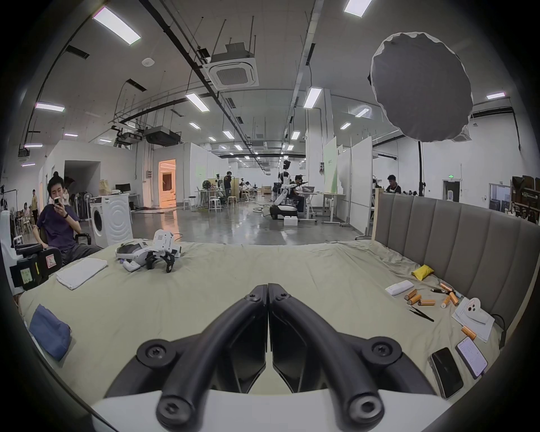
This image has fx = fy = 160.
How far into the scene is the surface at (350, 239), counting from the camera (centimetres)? about 244.2 centimetres
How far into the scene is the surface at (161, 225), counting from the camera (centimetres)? about 347.6 centimetres
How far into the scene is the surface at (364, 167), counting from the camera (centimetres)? about 245.5 centimetres
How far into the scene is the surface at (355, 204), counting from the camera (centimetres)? about 297.1 centimetres
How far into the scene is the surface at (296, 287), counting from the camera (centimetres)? about 56.4 centimetres
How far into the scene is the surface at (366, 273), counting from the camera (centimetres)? about 60.3 centimetres
